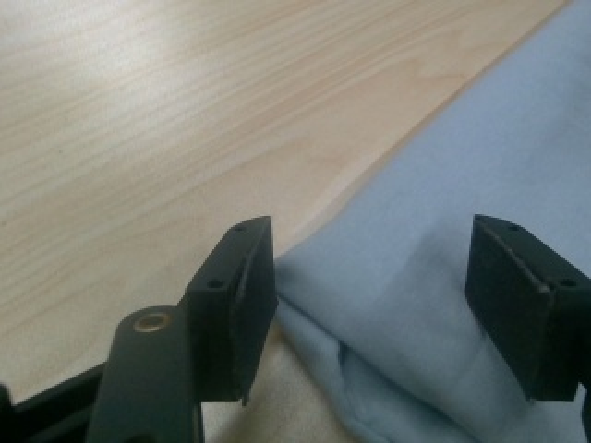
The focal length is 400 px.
### What's the depth to the cloth at x=422, y=323? (Unit: metres) Tell me briefly.
It's about 0.092 metres away.

### I want to know how far the point at x=494, y=360 is from the camera. (Unit: metres) Tell me briefly.
Maybe 0.088 metres.

### Of the point at x=338, y=370 and the point at x=194, y=89, which is a longer way from the camera? Tell me briefly.
It would be the point at x=194, y=89.

### What's the camera's distance to the point at x=327, y=423? (Unit: metres) Tell me briefly.
0.093 metres or so.

### Which of the point at x=440, y=408 and the point at x=453, y=69 is the camera farther from? Tell me briefly.
My answer is the point at x=453, y=69.

### camera to the point at x=333, y=299 distance pls
(Unit: metres) Tell me briefly.
That's 0.094 metres.

